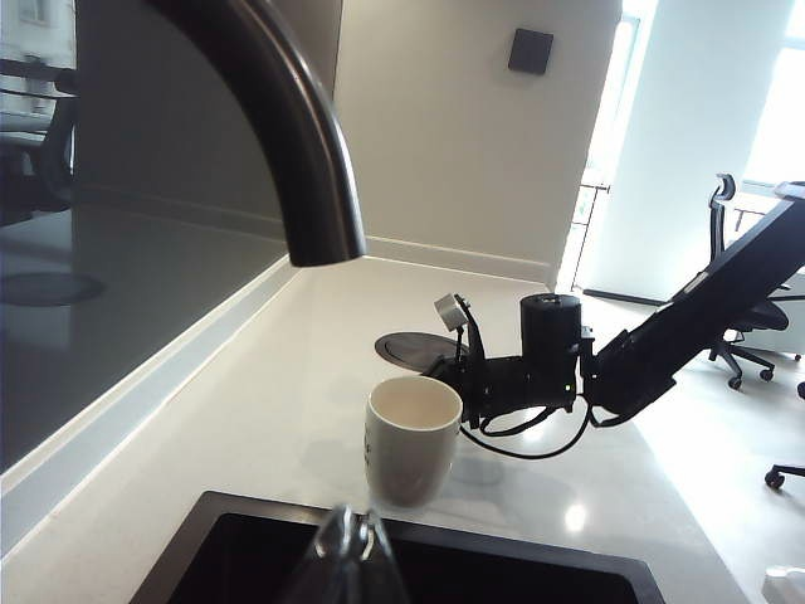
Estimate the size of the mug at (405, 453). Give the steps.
Actual size ≈ 11.8 cm
Opposite edges: (395, 503), (421, 376)
Size in pixels = √((421 − 395)² + (503 − 376)²) = 130 px
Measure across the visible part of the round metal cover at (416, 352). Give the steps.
Actual size ≈ 12.4 cm
Opposite edges: (377, 352), (454, 352)
Size in pixels = 454 − 377 = 77 px
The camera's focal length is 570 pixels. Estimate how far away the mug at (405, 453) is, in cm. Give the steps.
Depth = focal length × actual size ÷ size in pixels = 570 × 11.8 ÷ 130 = 51.7 cm
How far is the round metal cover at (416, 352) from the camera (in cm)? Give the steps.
Depth = focal length × actual size ÷ size in pixels = 570 × 12.4 ÷ 77 = 91.8 cm
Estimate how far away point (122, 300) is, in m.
0.559
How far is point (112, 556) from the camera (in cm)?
43.2
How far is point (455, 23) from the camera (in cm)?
122.1
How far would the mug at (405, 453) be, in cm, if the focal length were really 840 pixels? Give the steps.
Depth = focal length × actual size ÷ size in pixels = 840 × 11.8 ÷ 130 = 76.2 cm
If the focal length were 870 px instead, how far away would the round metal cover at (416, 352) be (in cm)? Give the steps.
Depth = focal length × actual size ÷ size in pixels = 870 × 12.4 ÷ 77 = 140.1 cm
